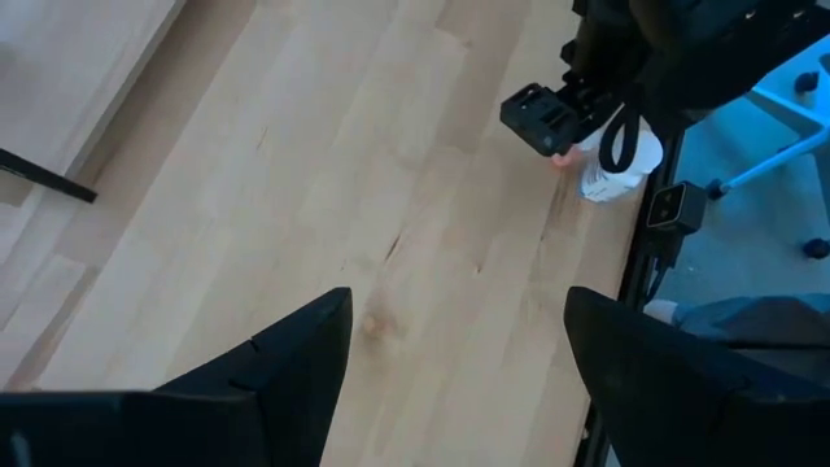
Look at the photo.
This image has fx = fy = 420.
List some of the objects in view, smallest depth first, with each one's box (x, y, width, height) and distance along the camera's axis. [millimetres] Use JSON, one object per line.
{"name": "black power outlet box", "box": [647, 182, 61, 54], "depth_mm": 408}
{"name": "white bottle", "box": [578, 127, 85, 75], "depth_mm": 424}

